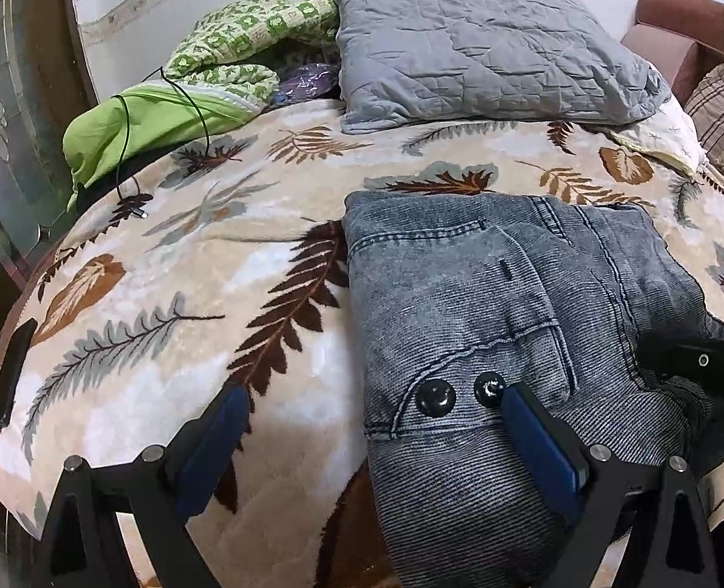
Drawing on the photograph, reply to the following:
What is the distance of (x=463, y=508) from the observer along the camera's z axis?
8.5 centimetres

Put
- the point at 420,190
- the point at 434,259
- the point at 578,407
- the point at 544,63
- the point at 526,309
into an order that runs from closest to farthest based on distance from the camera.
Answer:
the point at 578,407 < the point at 526,309 < the point at 434,259 < the point at 420,190 < the point at 544,63

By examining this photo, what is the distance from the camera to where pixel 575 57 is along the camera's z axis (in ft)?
1.109

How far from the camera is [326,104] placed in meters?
0.533

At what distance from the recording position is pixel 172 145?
42.8 centimetres

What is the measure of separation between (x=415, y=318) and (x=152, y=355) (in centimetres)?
17.9

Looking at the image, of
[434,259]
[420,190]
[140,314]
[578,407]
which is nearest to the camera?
[578,407]

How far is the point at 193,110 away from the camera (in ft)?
1.350

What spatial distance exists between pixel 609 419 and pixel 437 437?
7.0 centimetres

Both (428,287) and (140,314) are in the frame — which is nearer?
(428,287)

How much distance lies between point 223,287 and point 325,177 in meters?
0.181

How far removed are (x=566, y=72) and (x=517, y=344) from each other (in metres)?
0.528

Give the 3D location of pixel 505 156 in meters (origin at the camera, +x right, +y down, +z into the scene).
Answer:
(0.180, -0.175, 0.349)

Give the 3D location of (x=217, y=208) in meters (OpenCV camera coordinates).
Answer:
(-0.163, -0.097, 0.326)

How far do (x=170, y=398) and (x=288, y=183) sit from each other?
26.0 cm

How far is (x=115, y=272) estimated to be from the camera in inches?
10.49

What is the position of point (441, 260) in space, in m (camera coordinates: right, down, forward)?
(0.039, -0.016, 0.153)

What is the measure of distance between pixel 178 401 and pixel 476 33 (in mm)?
625

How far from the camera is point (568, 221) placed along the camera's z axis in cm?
16.6

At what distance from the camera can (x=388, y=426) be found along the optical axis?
11.3 centimetres

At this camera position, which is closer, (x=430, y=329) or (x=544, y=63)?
(x=430, y=329)

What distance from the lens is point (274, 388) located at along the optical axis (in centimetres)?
16.4
